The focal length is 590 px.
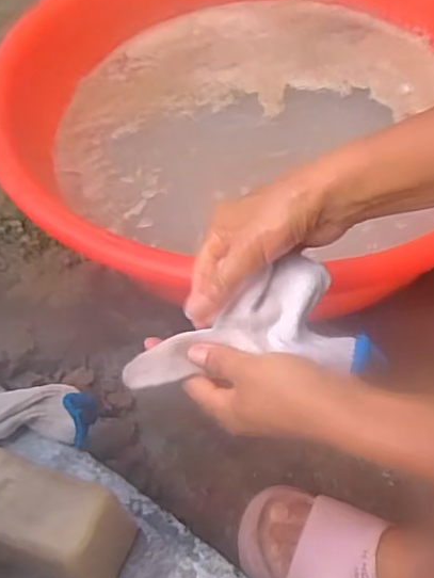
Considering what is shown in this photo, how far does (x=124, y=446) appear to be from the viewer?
55.4cm

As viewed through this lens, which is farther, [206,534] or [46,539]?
[206,534]

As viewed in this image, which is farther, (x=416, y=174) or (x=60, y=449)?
(x=60, y=449)

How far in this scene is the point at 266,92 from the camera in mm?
806

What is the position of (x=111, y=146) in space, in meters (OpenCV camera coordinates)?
(-0.124, -0.170, 0.770)

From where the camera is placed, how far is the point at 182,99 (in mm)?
813

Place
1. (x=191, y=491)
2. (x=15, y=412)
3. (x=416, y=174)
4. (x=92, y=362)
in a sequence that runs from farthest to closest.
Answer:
(x=92, y=362) > (x=191, y=491) > (x=15, y=412) > (x=416, y=174)

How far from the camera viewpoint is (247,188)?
0.708m

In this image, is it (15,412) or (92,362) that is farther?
(92,362)

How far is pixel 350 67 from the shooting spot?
2.747ft

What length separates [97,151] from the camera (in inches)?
30.22

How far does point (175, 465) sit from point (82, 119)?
0.472m

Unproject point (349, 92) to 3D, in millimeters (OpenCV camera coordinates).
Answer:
(177, -255, 791)

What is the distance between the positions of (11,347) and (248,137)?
37.4 cm

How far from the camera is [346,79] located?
0.811 meters

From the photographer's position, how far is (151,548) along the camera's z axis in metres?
0.420

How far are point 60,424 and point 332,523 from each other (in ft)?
0.753

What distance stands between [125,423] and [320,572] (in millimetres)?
228

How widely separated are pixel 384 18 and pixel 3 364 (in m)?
0.698

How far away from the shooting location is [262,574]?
457mm

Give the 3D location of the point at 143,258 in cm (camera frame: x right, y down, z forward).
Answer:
(-6.1, -2.4, 53.5)

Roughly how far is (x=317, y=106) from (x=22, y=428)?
0.541 m

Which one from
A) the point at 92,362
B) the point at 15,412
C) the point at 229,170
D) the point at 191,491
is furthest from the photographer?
the point at 229,170
